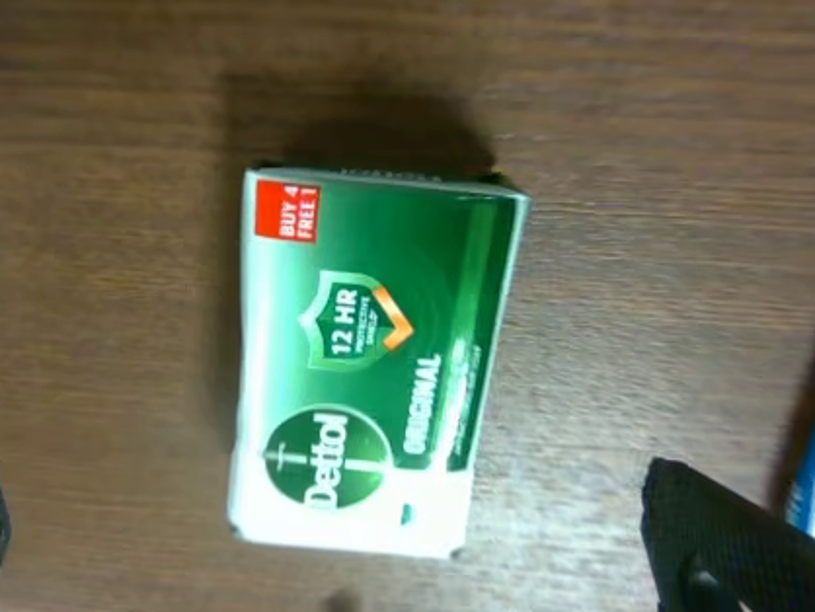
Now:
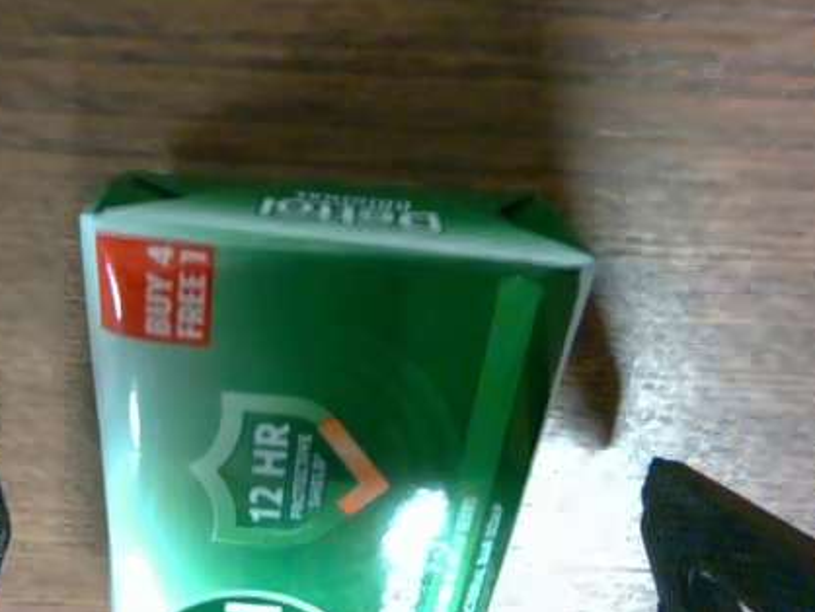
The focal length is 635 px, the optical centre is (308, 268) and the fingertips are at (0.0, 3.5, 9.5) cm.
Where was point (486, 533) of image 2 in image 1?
[471, 365]
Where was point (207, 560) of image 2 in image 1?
[303, 383]
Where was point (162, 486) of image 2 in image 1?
[280, 331]
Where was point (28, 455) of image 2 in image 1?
[173, 352]
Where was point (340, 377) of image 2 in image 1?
[386, 262]
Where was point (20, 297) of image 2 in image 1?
[180, 240]
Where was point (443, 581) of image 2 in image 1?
[447, 398]
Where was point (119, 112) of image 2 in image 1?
[251, 126]
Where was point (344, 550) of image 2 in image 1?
[386, 375]
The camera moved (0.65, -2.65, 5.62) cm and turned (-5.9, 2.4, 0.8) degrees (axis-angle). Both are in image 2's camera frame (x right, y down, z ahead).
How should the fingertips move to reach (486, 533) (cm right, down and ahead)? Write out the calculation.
In image 1: (471, 365)
Lens distortion: small
Corrected for the turn = (471, 365) rotated by (5.9, -2.4, -0.8) degrees = (442, 296)
Disparity in y = 296 - 533 = -237 px
Pixels from centre = 296 - 268 = 28 px
Depth = (focal length · move down - pixels from centre · move ahead) / disparity = (635 · (-2.65) - 28 · 5.62) / (-237) = (-1682.75 - 157.36) / (-237) = -1840.11 / (-237) = 7.8 cm
Right of the camera = (x - centre x) · depth / focal length = (486 - 308) · 7.8 / 635 = 2.2 cm
Down from the camera = (y - centre y) · depth / focal length = (533 - 268) · 7.8 / 635 = 3.3 cm
Offset = (right, down, depth) - fingertips = (2.2, 3.3, 7.8) - (0.0, 3.5, 9.5) = (2.2, -0.2, -1.7) cm
Between the fingers? maybe
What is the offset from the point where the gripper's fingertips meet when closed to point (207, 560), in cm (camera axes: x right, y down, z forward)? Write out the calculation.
In image 1: (303, 383)
Lens distortion: small
Corrected for the turn = (303, 383) rotated by (5.9, -2.4, -0.8) degrees = (278, 317)
Disparity in y = 317 - 560 = -243 px
Pixels from centre = 317 - 268 = 49 px
Depth = (focal length · move down - pixels from centre · move ahead) / disparity = (635 · (-2.65) - 49 · 5.62) / (-243) = (-1682.75 - 275.38) / (-243) = -1958.13 / (-243) = 8.1 cm
Right of the camera = (x - centre x) · depth / focal length = (207 - 308) · 8.1 / 635 = -1.3 cm
Down from the camera = (y - centre y) · depth / focal length = (560 - 268) · 8.1 / 635 = 3.7 cm
Offset = (right, down, depth) - fingertips = (-1.3, 3.7, 8.1) - (0.0, 3.5, 9.5) = (-1.3, 0.2, -1.4) cm
Between the fingers? yes
